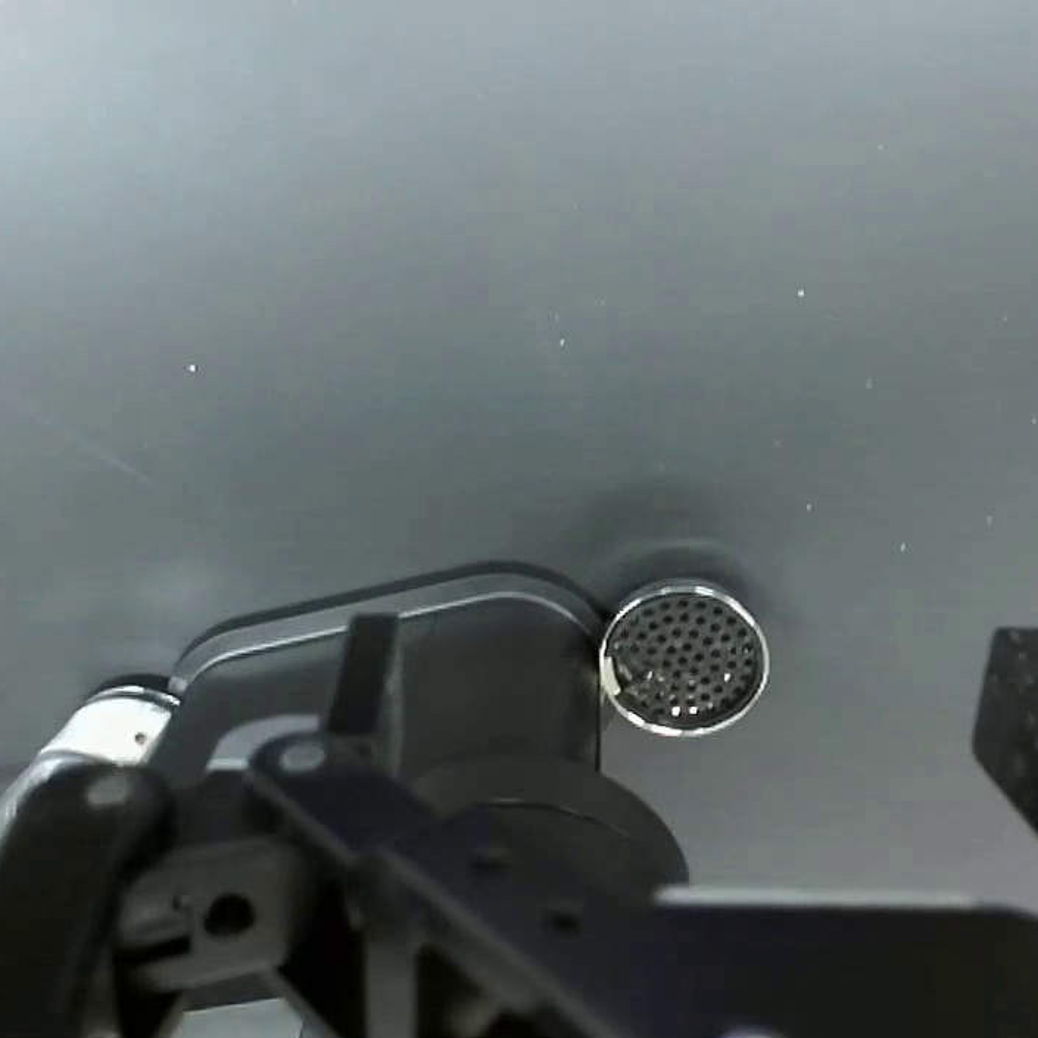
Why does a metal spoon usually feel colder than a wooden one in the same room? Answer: Metal conducts heat away from your hand faster than wood does.
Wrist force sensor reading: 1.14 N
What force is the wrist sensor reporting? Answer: The wrist sensor is reporting 1.14 N.
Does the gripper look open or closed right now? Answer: It looks open
i need the depth for the thing at (x=685, y=660)
Answer in cm. Roughly is fine. Say it as you would aloud. Answer: fifty-eight centimetres
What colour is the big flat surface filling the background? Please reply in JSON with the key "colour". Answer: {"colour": "grey"}
How wide should I open the fingers to get around the thing at (x=685, y=660) in cm? Roughly is fine. Say it as you would aloud. Answer: nine centimetres
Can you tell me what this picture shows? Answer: A dark gripper reaches over a grey surface beside a black object with silver trim and a round, shiny-rimmed disc full of small holes.
